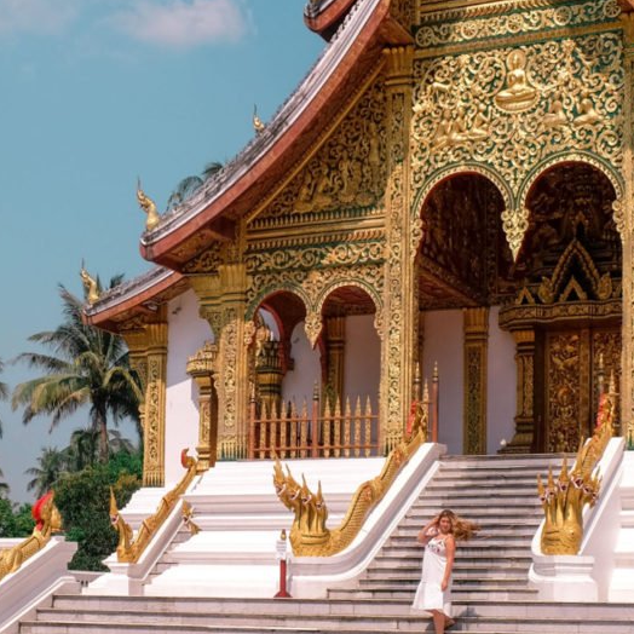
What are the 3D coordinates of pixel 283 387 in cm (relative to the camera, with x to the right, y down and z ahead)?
(-37, 79, 1863)

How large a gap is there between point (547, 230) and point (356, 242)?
281 centimetres

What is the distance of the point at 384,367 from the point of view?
16.1 meters

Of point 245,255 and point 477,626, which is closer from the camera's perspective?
point 477,626

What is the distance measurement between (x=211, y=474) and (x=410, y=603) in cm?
398

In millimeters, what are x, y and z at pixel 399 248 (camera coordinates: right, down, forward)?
(810, -668, 16111)

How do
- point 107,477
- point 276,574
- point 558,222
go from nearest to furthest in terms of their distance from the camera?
1. point 276,574
2. point 558,222
3. point 107,477

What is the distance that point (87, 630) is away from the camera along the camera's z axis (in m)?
13.6

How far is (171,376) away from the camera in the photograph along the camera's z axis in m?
18.6

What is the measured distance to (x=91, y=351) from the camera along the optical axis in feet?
137

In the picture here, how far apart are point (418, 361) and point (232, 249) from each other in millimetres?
2256

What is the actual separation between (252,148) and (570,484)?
5203mm

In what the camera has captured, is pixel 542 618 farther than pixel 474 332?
No

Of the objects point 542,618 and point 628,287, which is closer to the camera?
point 542,618

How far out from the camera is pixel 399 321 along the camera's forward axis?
1603cm

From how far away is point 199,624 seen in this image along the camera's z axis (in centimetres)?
1323

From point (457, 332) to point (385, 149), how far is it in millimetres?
2930

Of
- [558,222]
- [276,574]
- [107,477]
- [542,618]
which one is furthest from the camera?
[107,477]

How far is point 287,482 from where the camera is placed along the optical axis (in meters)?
14.0

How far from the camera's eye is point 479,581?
43.2 ft

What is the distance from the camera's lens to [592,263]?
17.7m

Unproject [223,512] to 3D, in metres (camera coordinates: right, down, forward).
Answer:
(-0.90, 1.88, 16.13)

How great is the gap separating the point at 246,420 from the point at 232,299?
49.0 inches
